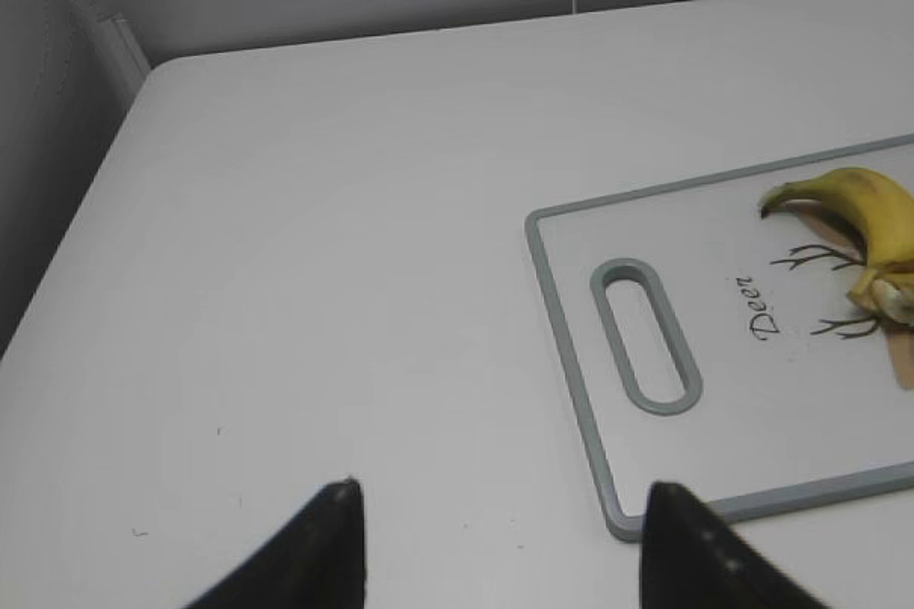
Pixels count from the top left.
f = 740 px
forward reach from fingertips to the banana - 27 cm.
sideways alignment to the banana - Right by 21 cm.
